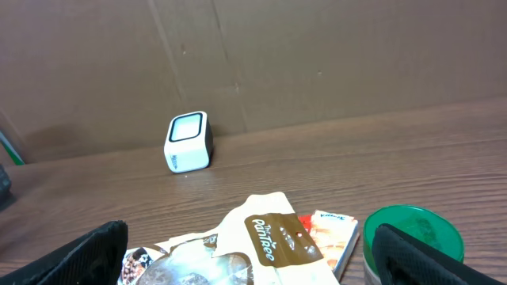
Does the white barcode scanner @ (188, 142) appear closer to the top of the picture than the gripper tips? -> Yes.
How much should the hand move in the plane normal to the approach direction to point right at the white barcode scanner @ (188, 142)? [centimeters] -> Left by 12.7 centimeters; down by 14.5 centimeters.
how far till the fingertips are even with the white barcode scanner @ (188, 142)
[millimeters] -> 392 millimeters.
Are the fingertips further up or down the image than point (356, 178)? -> Down.
